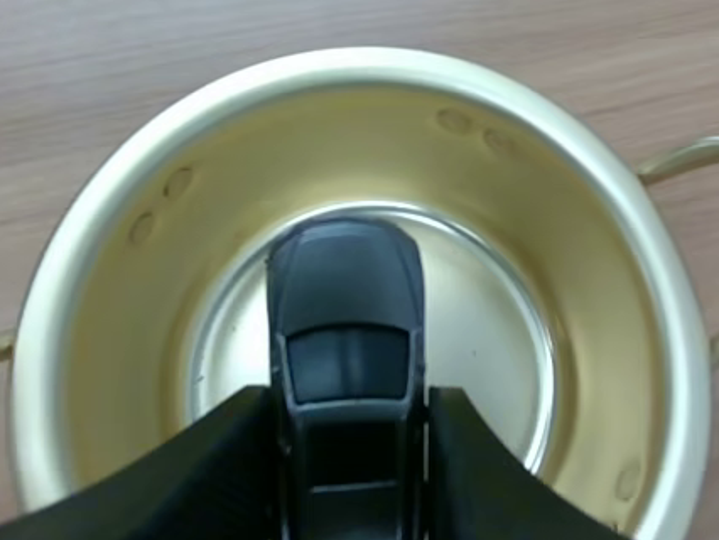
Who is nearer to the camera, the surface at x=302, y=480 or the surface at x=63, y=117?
The surface at x=302, y=480
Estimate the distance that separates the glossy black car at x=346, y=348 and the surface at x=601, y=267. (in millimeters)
About 98 mm
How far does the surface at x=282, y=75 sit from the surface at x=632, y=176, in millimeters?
About 95 mm
